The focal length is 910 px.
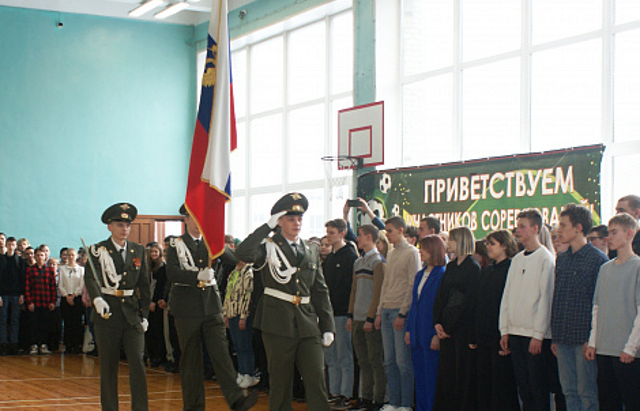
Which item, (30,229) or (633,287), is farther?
(30,229)

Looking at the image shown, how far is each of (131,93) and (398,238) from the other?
38.5ft

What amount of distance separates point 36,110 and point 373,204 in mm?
8049

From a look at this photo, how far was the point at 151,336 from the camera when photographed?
511 inches

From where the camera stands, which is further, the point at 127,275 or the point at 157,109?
the point at 157,109

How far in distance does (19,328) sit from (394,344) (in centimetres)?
860

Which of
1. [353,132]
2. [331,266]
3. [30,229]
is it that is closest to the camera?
[331,266]

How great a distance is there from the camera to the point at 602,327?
21.6 ft

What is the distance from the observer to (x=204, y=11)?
1888 centimetres

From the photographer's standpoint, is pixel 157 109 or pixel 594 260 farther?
pixel 157 109

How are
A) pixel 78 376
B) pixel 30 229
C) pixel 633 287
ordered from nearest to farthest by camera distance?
pixel 633 287
pixel 78 376
pixel 30 229

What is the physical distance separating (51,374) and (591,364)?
7.52 metres

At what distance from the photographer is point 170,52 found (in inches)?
767

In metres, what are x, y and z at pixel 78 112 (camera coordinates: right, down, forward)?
(-4.93, -1.91, 18.42)

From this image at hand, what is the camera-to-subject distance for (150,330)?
1303 centimetres

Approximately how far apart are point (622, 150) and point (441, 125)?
3310mm

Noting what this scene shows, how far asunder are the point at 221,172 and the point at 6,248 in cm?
885

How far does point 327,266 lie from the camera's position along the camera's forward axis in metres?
9.35

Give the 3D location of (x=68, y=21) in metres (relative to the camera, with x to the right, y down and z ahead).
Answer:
(-5.12, -3.76, 18.38)

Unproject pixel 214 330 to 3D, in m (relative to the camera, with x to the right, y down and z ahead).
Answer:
(-0.90, 1.07, 7.79)

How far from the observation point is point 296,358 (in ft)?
21.6

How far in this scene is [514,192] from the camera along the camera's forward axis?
37.0ft

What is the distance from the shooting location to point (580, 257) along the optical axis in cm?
693
